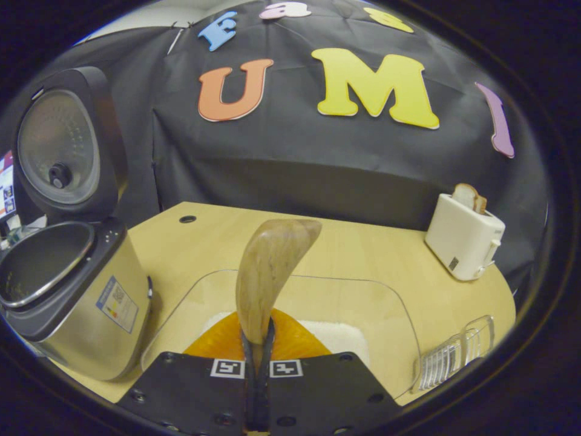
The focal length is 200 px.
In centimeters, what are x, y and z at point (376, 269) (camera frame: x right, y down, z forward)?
(17.5, 10.9, 36.1)

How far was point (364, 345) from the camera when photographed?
19.9 centimetres

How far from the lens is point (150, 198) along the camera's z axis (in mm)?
824

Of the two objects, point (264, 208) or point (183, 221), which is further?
point (264, 208)

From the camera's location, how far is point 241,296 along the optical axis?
88mm

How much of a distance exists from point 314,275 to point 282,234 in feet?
0.900

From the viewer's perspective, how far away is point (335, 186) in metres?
0.598

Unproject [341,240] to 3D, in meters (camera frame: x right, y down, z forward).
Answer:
(0.124, 0.057, 0.471)

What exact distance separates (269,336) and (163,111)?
3.442 ft

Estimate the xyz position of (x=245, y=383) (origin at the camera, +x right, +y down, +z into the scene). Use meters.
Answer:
(-0.014, 0.074, 0.051)

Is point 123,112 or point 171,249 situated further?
point 123,112

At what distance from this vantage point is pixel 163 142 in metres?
0.741

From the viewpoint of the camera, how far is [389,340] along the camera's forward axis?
198mm

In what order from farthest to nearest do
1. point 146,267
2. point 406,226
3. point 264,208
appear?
point 264,208 → point 406,226 → point 146,267

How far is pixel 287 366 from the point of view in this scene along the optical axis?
0.064 meters

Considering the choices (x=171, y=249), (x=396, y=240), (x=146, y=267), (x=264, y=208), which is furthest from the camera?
(x=264, y=208)

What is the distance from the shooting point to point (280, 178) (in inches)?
25.57

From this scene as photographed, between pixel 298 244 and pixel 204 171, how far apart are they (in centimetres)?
76.4

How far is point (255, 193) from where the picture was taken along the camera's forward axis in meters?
0.702

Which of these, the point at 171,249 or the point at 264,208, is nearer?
the point at 171,249

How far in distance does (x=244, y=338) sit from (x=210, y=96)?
2.831 feet

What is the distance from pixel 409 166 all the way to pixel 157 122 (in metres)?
1.044

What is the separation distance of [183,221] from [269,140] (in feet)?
1.317
